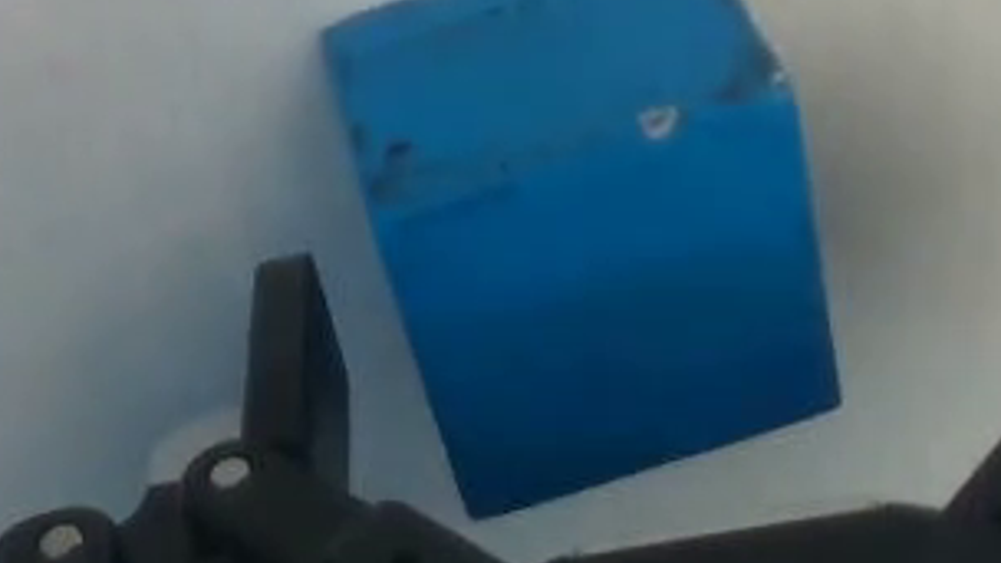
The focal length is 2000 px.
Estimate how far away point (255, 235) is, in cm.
27.9
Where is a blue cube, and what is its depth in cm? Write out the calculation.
Pixel: (574, 126)
Edges: (393, 279), (803, 142)
Apparent span = sqrt((803 - 393)**2 + (279 - 142)**2) = 432 px
Physical span ~ 4.9 cm
Distance = focal length * physical span / apparent span = 2000 * 4.9 / 432 = 22.7 cm
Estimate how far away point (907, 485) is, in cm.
33.2
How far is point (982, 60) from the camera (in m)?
0.282
